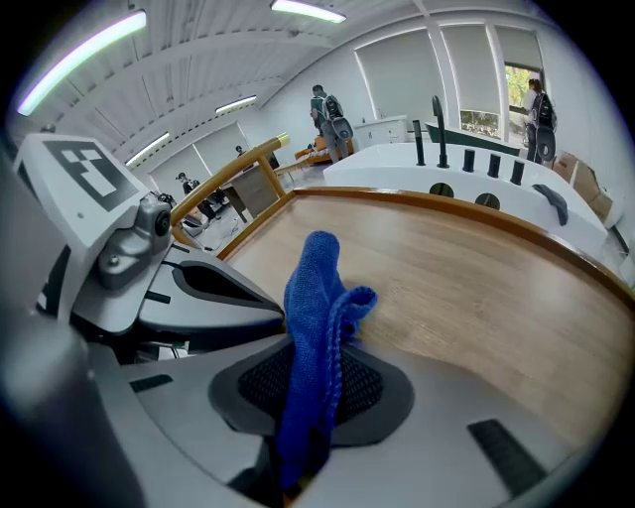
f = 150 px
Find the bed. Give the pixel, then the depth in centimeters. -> I can't answer that: there isn't a bed in the photo.
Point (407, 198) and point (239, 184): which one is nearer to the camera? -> Point (407, 198) is closest.
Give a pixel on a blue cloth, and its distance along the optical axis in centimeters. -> (315, 298), 9.8 centimetres
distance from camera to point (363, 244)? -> About 15.8 centimetres.
